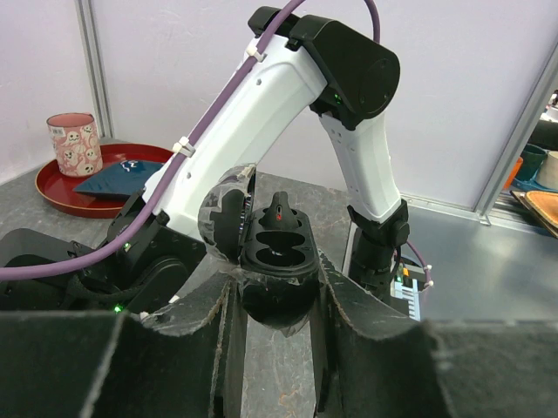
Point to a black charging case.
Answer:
(279, 262)

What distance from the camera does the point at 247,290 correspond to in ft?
0.34

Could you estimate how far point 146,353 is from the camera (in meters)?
0.04

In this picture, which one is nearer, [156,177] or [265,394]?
[156,177]

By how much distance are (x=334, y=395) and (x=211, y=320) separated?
3.0 centimetres

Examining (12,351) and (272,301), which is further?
(272,301)

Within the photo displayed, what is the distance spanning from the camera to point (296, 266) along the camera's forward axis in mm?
107

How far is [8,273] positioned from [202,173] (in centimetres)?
14.1

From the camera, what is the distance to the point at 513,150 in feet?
2.35

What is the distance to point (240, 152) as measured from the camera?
28.4cm

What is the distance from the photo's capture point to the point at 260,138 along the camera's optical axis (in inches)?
11.36

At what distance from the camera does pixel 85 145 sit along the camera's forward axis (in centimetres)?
70.7

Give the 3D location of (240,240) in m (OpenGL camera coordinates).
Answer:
(-0.015, -0.010, -0.115)

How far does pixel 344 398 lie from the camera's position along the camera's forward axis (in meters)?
0.07

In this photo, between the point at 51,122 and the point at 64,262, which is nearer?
the point at 64,262

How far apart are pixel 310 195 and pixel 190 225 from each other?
1.762ft

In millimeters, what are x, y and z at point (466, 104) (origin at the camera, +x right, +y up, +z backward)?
(382, 221, -707)

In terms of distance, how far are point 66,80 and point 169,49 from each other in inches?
10.44
